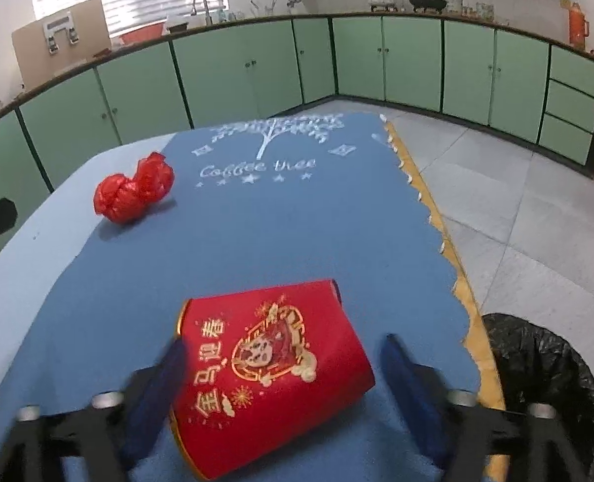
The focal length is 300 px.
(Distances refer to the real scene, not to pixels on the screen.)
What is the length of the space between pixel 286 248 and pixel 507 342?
1.110 ft

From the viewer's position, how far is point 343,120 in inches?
16.26

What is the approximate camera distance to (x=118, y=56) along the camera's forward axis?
1123 mm

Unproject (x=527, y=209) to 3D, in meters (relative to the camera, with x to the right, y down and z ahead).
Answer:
(1.005, -0.152, 1.033)

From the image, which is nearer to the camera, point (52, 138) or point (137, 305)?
point (137, 305)

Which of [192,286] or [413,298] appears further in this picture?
[192,286]

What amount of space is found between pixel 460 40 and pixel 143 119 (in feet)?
6.545

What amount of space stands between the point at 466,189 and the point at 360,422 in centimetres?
132.4

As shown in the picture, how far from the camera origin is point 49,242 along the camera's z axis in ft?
0.907

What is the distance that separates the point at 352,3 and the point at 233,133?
2.849 metres

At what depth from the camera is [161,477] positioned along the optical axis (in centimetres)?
9.9

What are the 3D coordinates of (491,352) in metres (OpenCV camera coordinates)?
(0.115, 0.063, 0.142)

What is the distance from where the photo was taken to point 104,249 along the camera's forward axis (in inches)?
9.68

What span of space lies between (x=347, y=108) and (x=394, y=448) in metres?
2.416

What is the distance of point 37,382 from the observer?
0.135 meters

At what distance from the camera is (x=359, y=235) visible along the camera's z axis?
0.722 ft

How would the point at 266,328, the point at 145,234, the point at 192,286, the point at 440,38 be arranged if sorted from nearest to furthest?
the point at 266,328 → the point at 192,286 → the point at 145,234 → the point at 440,38

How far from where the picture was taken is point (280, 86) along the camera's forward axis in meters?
1.966

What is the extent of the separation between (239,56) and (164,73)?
0.508m

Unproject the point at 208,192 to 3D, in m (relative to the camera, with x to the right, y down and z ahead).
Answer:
(-0.088, -0.050, 0.295)

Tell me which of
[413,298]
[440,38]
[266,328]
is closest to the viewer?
[266,328]

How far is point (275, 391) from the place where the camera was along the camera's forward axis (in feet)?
0.312

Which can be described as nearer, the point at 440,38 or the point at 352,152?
the point at 352,152
